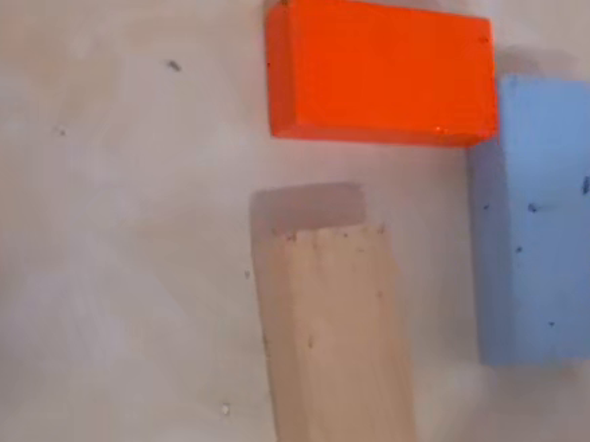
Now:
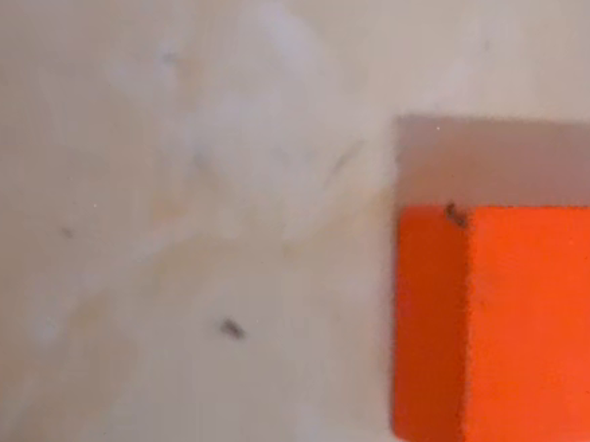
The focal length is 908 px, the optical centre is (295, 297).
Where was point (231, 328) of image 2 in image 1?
[173, 64]
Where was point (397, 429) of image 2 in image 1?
[271, 128]
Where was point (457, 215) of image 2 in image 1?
out of view
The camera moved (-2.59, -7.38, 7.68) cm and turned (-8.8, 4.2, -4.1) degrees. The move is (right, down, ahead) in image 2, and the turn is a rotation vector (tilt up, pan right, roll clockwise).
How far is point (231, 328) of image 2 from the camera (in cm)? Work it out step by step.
In image 1: (173, 64)
Lens distortion: small, but non-square pixels can throw off triangulation
Depth ≈ 9.0 cm
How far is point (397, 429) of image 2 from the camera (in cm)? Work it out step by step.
In image 1: (271, 128)
Lens distortion: small, but non-square pixels can throw off triangulation
Depth ≈ 9.9 cm
